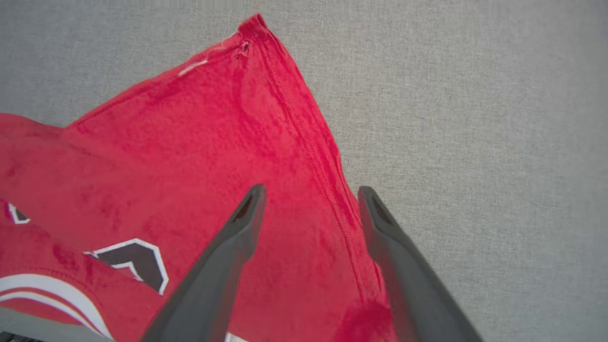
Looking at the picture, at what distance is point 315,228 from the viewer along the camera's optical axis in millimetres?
175

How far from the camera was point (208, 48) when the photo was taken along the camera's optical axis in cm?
18.8

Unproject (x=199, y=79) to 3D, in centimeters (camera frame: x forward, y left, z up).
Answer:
(18.2, 8.0, 7.0)

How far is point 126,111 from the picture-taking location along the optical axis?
0.584 ft

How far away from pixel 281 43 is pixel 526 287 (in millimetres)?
282

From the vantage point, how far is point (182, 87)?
0.181 metres

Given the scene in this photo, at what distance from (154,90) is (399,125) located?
0.195m

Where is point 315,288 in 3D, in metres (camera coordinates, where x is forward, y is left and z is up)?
(0.172, -0.009, -0.088)

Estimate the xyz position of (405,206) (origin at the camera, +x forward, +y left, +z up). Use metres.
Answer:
(0.182, -0.080, -0.029)

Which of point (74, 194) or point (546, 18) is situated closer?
point (74, 194)

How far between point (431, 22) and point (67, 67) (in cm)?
31.4

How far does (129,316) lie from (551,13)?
438 millimetres

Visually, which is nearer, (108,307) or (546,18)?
(108,307)

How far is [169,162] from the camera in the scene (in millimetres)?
174

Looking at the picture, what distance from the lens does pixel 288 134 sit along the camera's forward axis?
0.175m

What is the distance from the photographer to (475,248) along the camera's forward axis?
18.1 centimetres

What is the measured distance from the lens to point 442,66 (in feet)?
0.631

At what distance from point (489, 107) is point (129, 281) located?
1.016 ft

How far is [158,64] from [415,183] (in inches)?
8.94

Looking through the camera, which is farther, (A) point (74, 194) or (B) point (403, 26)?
(B) point (403, 26)

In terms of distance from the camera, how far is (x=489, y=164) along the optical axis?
18.6 centimetres
